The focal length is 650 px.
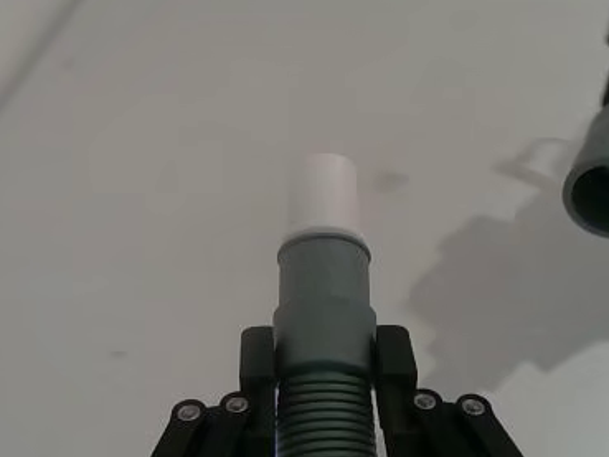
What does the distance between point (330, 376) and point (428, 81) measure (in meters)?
0.392

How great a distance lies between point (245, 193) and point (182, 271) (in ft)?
0.239

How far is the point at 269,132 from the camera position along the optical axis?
458 mm

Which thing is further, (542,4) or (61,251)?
(542,4)

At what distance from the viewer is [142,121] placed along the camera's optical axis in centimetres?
46.8

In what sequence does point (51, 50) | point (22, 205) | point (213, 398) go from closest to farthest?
point (213, 398) < point (22, 205) < point (51, 50)

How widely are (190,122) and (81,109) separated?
0.083 m

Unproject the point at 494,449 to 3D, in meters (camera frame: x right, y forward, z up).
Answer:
(0.038, 0.128, -0.045)

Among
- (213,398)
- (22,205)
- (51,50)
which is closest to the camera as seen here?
(213,398)

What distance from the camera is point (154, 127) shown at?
46.3 cm

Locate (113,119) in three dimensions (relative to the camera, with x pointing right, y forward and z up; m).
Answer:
(-0.137, 0.470, 0.077)

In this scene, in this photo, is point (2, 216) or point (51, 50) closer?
point (2, 216)

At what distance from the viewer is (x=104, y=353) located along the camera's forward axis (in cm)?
32.3

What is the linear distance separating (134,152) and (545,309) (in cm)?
27.9

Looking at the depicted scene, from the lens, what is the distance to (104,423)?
0.295 metres

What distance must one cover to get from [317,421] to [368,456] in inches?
0.53

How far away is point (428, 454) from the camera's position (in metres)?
0.133

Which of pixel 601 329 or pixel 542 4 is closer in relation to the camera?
pixel 601 329

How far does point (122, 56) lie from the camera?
53.2cm

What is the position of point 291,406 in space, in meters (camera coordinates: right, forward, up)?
(-0.003, 0.145, -0.040)

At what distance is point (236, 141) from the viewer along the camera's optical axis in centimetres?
45.0

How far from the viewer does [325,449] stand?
13.8 centimetres

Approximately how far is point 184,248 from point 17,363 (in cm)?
10.9
